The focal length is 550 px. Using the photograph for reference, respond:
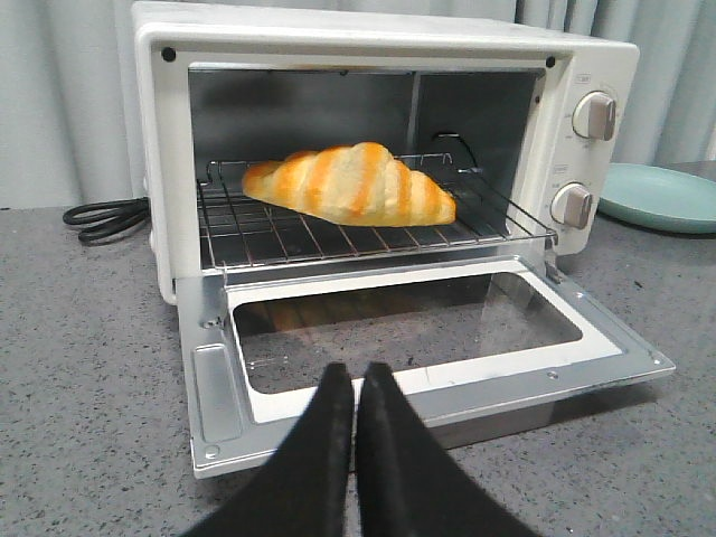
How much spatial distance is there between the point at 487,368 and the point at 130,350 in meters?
0.240

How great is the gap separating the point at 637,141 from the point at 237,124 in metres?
0.666

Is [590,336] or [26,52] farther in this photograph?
[26,52]

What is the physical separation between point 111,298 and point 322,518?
0.424m

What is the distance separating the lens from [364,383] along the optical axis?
0.333 feet

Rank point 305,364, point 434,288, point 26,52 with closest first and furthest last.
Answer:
point 305,364
point 434,288
point 26,52

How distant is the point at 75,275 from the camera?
1.539ft

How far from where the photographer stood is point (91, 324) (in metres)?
0.407

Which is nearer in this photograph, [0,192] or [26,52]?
[26,52]

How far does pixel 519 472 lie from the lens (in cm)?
30.2

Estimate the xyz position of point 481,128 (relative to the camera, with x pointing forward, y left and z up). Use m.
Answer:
(0.510, -0.114, 0.109)

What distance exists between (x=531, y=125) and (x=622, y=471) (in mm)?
257

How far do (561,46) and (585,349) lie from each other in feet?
0.692

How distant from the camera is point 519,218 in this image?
1.534ft

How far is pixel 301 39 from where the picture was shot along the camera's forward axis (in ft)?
1.103

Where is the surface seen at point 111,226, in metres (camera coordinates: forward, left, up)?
(0.542, 0.242, 0.019)

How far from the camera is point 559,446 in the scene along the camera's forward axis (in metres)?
0.320

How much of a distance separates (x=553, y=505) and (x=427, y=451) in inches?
9.73

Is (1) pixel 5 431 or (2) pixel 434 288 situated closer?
(1) pixel 5 431

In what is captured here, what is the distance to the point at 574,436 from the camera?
328 millimetres

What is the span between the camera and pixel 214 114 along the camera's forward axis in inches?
20.90

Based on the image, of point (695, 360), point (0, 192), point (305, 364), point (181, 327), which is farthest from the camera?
point (0, 192)

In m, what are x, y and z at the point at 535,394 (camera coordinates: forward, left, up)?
(0.308, -0.098, -0.082)
